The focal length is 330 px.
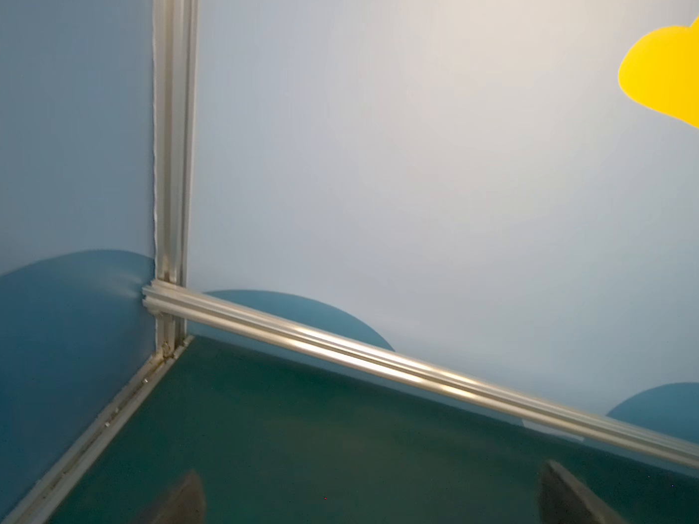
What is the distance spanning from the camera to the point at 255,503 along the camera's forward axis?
0.361 m

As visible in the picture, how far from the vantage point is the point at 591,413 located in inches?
21.73

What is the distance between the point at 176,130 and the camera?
42.9cm

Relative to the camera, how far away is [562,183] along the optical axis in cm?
41.5

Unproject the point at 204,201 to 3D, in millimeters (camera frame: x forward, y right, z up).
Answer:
(471, -194, 73)

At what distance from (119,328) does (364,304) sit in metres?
0.321

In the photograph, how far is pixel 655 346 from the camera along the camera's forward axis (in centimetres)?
49.2

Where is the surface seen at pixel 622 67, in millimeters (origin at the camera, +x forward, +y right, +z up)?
(365, 296, 195)

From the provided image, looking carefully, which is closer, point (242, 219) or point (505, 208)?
point (505, 208)

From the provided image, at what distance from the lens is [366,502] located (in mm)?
391

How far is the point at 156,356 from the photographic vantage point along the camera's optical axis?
0.502 meters

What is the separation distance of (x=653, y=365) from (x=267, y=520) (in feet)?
2.012

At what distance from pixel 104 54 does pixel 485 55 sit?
0.378 metres

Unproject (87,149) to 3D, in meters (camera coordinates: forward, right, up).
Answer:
(0.346, -0.249, 0.098)

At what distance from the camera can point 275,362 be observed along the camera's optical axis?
20.93 inches

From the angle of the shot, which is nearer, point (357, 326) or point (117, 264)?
point (117, 264)

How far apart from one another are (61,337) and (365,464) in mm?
370

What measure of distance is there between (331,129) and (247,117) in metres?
0.102

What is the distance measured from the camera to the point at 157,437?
399 mm

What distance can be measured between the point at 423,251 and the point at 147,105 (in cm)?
36.7

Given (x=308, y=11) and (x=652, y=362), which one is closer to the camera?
(x=308, y=11)
